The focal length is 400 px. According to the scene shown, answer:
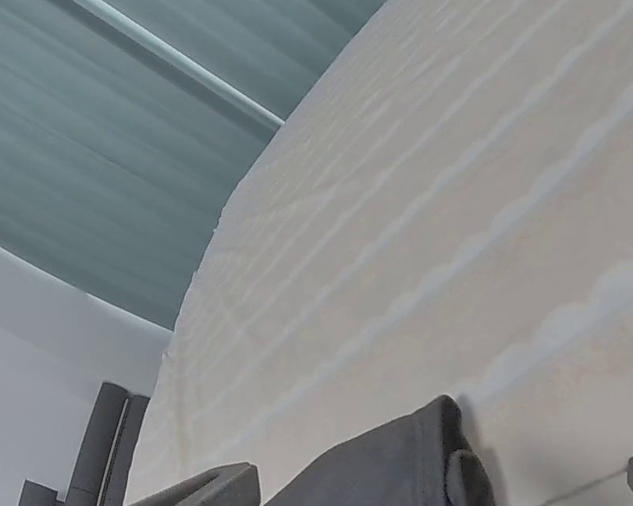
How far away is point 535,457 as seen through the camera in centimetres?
11.7

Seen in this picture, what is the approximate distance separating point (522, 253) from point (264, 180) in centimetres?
86.3

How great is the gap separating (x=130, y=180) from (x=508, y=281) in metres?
2.02

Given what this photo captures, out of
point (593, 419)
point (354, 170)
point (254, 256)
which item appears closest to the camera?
point (593, 419)

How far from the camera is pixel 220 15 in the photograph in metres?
1.41

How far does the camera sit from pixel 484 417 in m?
0.15

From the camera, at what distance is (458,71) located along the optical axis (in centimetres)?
33.5

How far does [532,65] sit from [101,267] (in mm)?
2447

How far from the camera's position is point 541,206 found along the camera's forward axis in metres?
0.17

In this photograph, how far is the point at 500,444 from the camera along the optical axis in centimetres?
13.3

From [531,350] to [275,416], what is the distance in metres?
0.23

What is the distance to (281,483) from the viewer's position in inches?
10.33

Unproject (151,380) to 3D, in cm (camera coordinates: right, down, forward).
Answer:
(-97.0, 70.5, 228.0)

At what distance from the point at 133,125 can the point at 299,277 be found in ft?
5.36

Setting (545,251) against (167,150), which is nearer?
(545,251)

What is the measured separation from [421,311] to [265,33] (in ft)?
4.99

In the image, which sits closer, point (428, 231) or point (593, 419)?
point (593, 419)

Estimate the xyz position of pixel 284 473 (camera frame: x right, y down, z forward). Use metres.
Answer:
(-0.028, 0.151, 0.265)

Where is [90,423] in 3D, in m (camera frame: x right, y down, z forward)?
(-1.209, 0.848, 1.967)

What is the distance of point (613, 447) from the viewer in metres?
0.09

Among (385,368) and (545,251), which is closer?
(545,251)

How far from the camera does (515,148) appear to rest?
0.691 ft

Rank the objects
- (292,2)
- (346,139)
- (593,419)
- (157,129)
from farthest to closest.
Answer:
(157,129)
(292,2)
(346,139)
(593,419)
